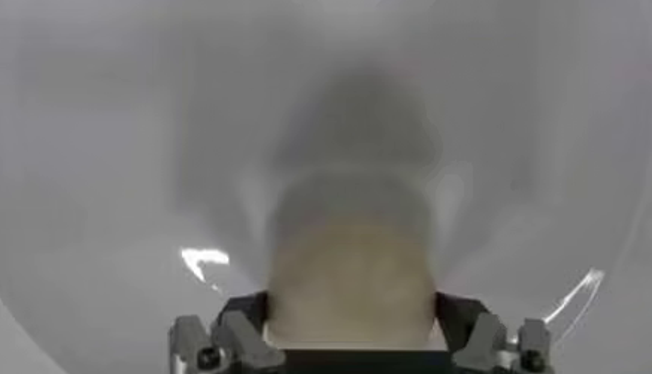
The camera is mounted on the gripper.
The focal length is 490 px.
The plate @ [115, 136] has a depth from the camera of 233 millimetres.
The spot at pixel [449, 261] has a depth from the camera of 250 millimetres.
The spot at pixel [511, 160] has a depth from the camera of 245 millimetres.
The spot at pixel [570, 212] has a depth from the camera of 248 millimetres.
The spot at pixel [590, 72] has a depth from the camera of 238 millimetres.
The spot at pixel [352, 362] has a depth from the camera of 159 millimetres.
